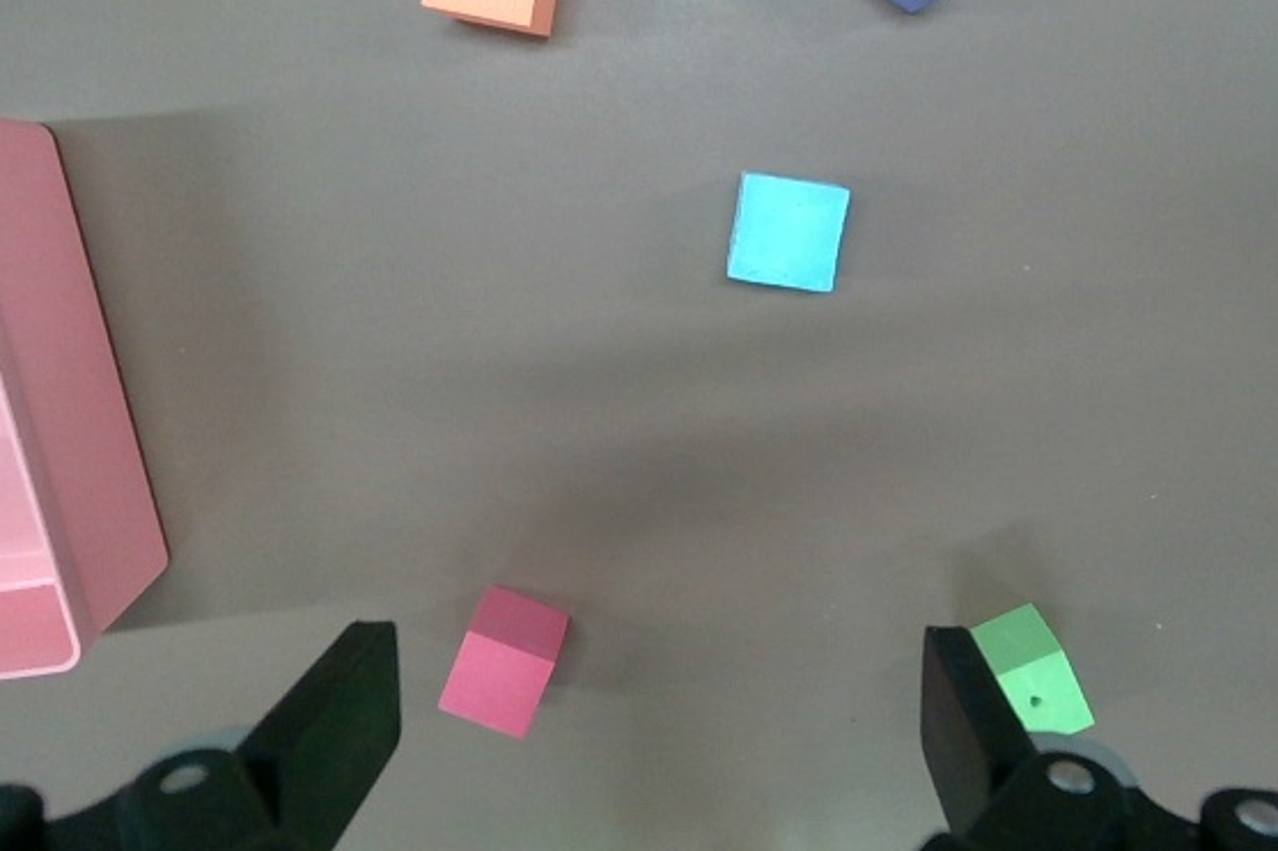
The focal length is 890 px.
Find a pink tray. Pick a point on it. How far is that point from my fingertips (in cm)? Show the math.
Where the fingertips would meet: pixel (664, 646), depth ≈ 16.4 cm
Pink tray: pixel (74, 547), depth ≈ 50.5 cm
Forward = object depth - fingertip depth = 50.5 - 16.4 = 34.1 cm
Right of the fingertips ≈ -36.0 cm
Down from the fingertips ≈ 7.4 cm
Straight-line distance = sqrt(forward^2 + right^2 + down^2) = sqrt(34.1^2 + (-36.0)^2 + 7.4^2) = 50.1 cm
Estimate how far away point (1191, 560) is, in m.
0.613
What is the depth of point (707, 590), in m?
0.611
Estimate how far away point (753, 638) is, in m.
0.619
